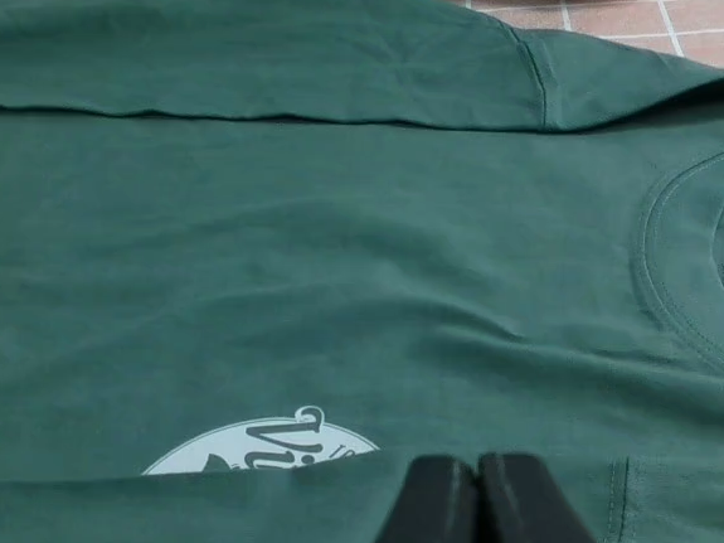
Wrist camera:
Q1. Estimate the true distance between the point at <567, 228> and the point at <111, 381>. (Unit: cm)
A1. 17.0 centimeters.

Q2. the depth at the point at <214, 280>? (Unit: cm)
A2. 41.5 centimeters.

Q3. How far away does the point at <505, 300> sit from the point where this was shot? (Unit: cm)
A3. 38.9 centimeters.

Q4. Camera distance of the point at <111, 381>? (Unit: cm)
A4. 37.6 centimeters.

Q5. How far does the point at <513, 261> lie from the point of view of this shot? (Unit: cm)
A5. 40.6 centimeters.

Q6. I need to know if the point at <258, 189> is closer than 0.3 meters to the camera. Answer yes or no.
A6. No.

